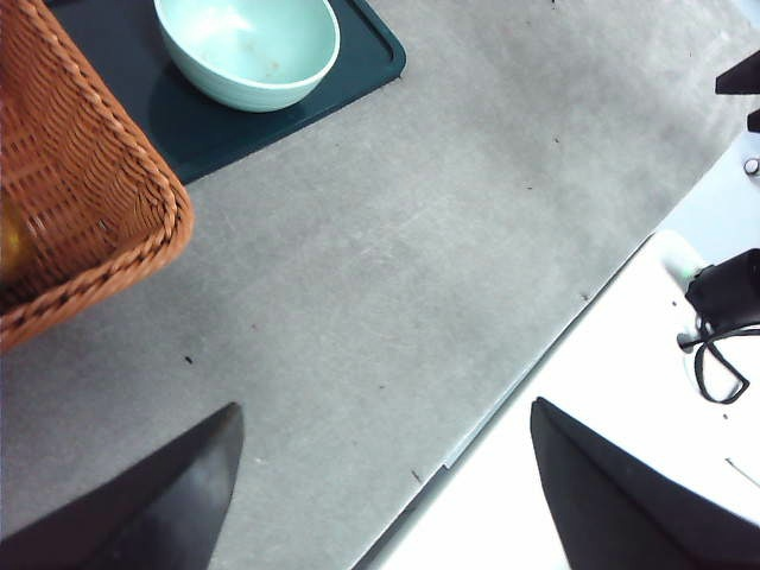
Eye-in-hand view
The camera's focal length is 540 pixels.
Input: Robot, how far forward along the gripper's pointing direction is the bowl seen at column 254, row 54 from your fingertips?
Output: The forward distance from the fingertips along the gripper's axis to the bowl seen at column 254, row 54 is 34.6cm.
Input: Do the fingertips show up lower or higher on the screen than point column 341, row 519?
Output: In the photo, the fingertips appear higher than point column 341, row 519.
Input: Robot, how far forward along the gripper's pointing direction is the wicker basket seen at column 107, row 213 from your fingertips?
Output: The forward distance from the fingertips along the gripper's axis to the wicker basket seen at column 107, row 213 is 20.6cm.
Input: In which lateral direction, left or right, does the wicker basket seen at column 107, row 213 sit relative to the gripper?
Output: The lateral correction needed for the wicker basket seen at column 107, row 213 is to the left.
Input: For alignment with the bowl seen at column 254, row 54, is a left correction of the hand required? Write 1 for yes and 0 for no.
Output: 1
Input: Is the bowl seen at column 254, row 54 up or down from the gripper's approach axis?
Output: To aim directly at the bowl seen at column 254, row 54, the end effector must shift, in its own frame, up.
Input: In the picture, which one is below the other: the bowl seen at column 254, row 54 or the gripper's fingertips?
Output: The gripper's fingertips appear below the bowl seen at column 254, row 54 in the picture.
